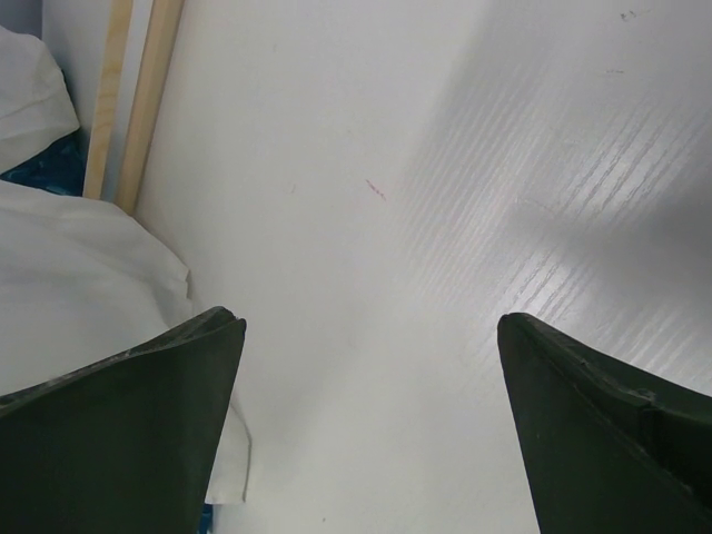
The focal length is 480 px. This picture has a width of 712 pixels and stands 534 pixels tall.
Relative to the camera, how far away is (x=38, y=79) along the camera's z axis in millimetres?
454

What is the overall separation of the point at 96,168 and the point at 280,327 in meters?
0.213

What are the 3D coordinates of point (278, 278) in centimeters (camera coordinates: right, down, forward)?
(-5.1, 0.8, 32.6)

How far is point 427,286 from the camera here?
24.4 cm

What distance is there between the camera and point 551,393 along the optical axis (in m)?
0.106

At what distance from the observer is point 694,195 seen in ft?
0.529

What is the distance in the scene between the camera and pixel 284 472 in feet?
1.190

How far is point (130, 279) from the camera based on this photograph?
377 mm

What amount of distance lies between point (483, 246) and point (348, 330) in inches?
4.14

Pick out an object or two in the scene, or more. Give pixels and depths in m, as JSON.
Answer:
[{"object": "white shorts", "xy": [10, 278], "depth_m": 0.324}]

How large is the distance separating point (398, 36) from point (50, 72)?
401mm

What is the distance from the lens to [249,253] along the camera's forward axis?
0.343 metres

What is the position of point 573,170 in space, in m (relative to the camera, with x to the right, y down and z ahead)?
(0.087, -0.038, 0.187)

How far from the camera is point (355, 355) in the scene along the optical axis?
28.8 cm

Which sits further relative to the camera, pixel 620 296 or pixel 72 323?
pixel 72 323

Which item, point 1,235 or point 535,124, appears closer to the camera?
point 535,124

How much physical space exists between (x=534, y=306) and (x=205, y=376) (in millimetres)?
145

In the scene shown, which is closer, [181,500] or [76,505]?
[76,505]
